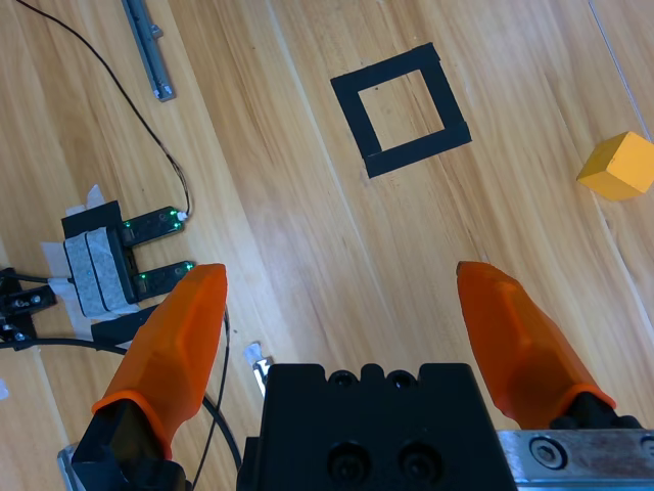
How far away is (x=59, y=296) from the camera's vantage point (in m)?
0.37

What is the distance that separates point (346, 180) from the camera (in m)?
0.37

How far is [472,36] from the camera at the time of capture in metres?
0.38

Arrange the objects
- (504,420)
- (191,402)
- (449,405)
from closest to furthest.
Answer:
1. (449,405)
2. (191,402)
3. (504,420)

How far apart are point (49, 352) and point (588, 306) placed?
49.7cm

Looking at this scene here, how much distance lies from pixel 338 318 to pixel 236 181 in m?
0.16

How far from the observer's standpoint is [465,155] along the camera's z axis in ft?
1.22

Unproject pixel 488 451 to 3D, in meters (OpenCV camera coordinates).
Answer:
(0.027, 0.032, 0.065)

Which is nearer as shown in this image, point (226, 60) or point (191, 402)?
point (191, 402)

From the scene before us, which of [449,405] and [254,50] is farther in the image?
[254,50]

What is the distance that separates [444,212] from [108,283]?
1.005 ft

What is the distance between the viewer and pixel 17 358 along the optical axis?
36.7cm

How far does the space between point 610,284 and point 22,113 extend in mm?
574

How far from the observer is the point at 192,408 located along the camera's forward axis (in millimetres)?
106

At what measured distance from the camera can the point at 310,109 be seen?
1.231 feet

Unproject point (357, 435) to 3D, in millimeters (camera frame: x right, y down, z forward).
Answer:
(5, 31, 68)

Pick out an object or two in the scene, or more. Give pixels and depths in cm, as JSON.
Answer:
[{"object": "black tape rectangle", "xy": [401, 107], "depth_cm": 37.4}, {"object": "metal rail", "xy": [146, 48], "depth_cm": 36.6}, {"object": "yellow cube", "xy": [620, 167], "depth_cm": 32.8}]

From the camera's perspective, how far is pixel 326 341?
364 mm
